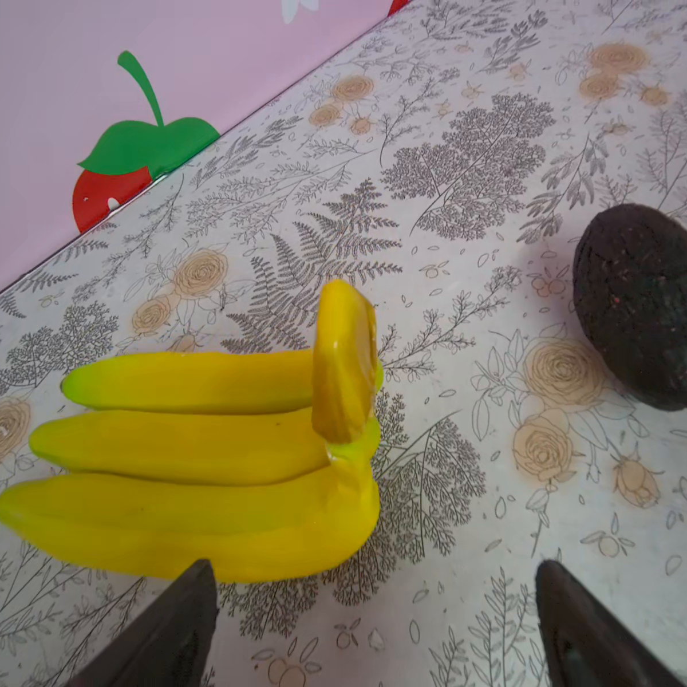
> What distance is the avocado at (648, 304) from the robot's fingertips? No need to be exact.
5 in
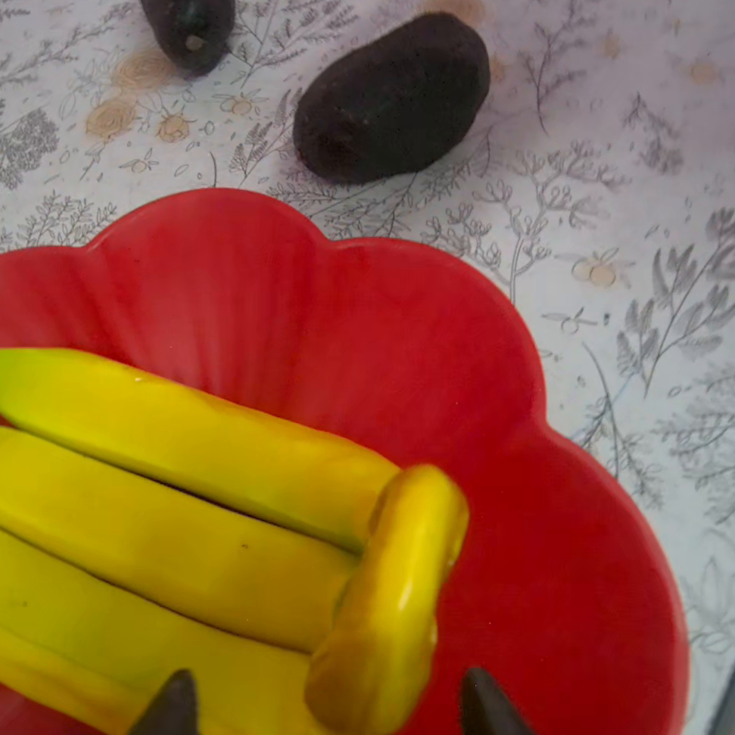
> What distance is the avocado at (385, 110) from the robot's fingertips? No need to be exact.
8 in
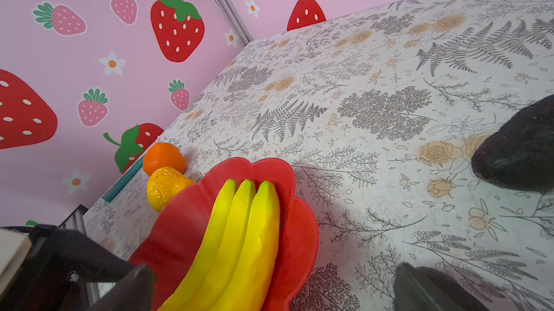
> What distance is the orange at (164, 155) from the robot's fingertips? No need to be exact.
17 in
